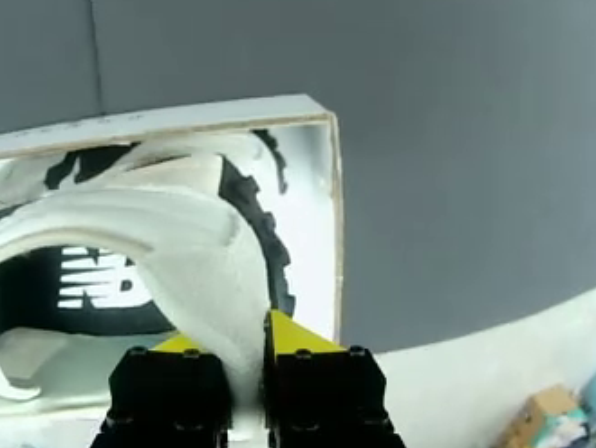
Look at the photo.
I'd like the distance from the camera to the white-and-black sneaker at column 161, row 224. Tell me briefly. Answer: It's about 4.3 inches away.
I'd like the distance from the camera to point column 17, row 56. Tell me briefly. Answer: It's about 9.9 inches away.
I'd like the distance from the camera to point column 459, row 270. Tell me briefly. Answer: It's about 16.1 inches away.
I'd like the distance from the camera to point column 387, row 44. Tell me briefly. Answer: It's about 11.6 inches away.
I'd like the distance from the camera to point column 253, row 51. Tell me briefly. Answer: It's about 11.2 inches away.
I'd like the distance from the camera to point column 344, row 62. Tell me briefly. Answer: It's about 11.7 inches away.
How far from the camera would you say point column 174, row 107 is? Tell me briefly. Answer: About 11.6 inches.
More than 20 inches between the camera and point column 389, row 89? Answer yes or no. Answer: No.
